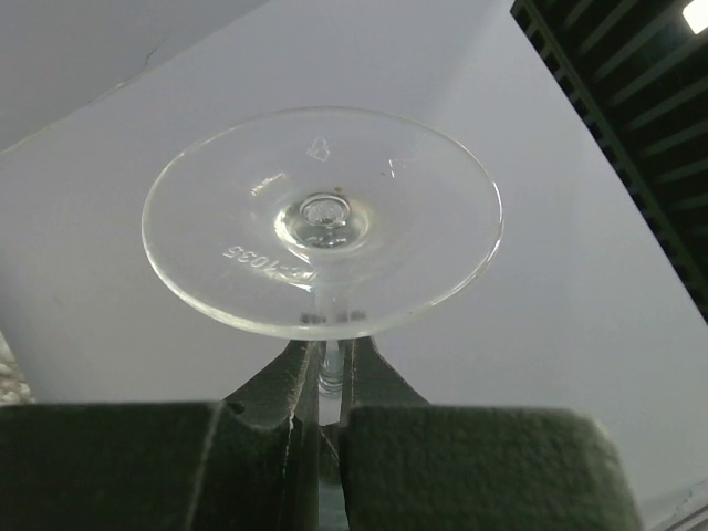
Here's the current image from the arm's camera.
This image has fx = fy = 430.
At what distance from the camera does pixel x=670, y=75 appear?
About 191.2cm.

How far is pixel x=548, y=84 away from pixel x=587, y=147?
That's roughly 11.5cm.

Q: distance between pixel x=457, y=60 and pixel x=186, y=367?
64.5cm

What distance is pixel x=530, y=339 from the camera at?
Roughly 65.2cm from the viewpoint.

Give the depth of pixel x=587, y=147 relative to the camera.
I'd say 65.8cm.

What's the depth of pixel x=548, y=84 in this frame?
Pixel x=548, y=84 sits about 66.5cm away.

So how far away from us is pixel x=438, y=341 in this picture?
Depth: 65.9cm.

